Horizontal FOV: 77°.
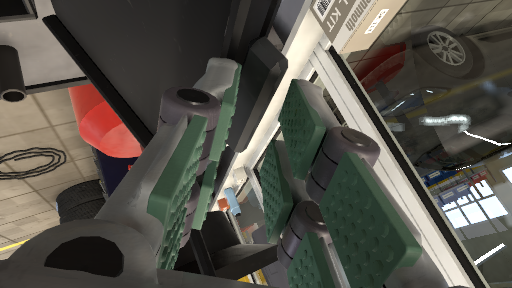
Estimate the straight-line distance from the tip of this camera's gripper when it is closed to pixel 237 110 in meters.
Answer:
0.033

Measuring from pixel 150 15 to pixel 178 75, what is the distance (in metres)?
0.039

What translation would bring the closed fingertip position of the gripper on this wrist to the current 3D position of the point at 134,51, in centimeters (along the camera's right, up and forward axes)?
(-9.2, 7.1, 11.9)

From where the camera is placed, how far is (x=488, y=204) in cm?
1084.8

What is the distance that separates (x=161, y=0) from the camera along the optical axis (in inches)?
6.92

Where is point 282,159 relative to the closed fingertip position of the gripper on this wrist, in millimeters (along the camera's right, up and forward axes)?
(13, -7, 4)

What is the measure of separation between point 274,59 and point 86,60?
309 mm

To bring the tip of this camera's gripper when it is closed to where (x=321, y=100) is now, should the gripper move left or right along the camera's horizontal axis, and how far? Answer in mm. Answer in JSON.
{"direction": "right", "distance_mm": 26}

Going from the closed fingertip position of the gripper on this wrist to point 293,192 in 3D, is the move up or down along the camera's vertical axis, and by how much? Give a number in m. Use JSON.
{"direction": "down", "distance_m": 0.018}

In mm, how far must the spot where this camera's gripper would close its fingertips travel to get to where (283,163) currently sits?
16

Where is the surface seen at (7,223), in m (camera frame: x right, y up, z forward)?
(-2.531, -0.810, 3.263)

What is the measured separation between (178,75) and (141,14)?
0.044 m

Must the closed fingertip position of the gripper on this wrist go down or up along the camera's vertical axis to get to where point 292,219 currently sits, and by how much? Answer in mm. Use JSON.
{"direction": "down", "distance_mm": 26}

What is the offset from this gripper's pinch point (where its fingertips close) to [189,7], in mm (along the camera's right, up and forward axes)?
(-31, 67, 30)

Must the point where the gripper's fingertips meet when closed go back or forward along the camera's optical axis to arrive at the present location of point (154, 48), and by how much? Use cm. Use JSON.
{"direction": "forward", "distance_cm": 8.8}

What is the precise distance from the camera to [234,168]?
1841mm

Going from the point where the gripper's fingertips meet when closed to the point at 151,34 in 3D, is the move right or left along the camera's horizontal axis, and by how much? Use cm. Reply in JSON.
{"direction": "left", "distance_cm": 6.6}

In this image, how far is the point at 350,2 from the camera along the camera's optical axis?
0.718m

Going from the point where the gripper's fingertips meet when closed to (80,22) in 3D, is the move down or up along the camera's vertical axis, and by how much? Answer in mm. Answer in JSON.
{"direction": "up", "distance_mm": 119}

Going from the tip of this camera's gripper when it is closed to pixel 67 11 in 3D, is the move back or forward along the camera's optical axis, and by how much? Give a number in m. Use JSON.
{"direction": "forward", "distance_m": 0.200}
